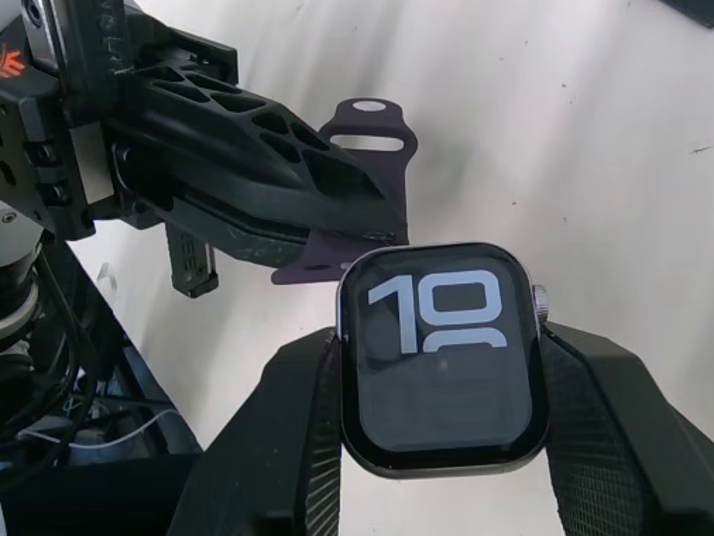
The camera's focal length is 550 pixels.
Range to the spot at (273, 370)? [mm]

82

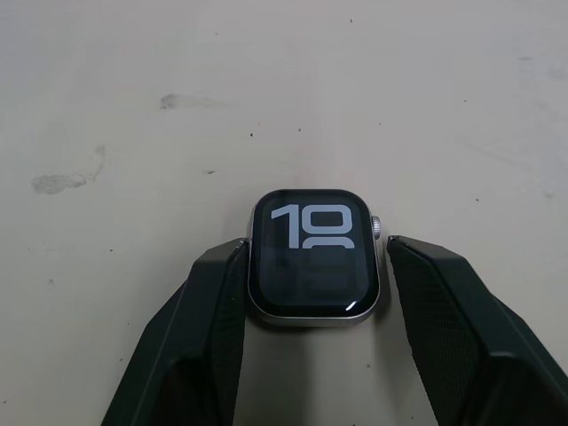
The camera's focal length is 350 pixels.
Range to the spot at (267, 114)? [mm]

139

